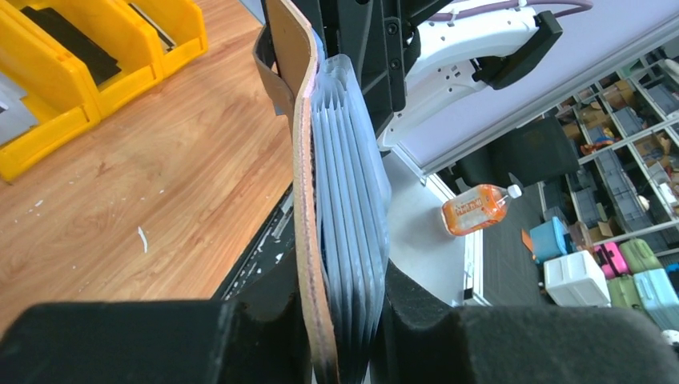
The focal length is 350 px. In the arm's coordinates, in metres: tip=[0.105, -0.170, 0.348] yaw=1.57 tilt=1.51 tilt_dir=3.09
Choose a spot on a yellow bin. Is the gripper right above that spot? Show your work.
Yellow bin: pixel (46, 71)
Going straight down, the gripper lands at: (139, 352)
Offset right in the image ≈ -0.196 m
Offset up in the image ≈ 0.250 m
Image right, in the arm's axes = (cos(yaw), sin(yaw)) = (cos(1.57), sin(1.57)) = (0.001, 1.000)
Image up, in the arm's axes = (-sin(yaw), cos(yaw)) = (-1.000, 0.001)
Move = offset right · image right + offset up · image up = -0.196 · (0.001, 1.000) + 0.250 · (-1.000, 0.001) = (-0.250, -0.196) m
Target = tip + move = (0.105, -0.170) + (-0.250, -0.196) = (-0.145, -0.366) m
Length of the move = √((-0.250)² + (-0.196)²) = 0.318 m
Lined up (within 0.02 m)? 0.318 ≥ 0.02, so no
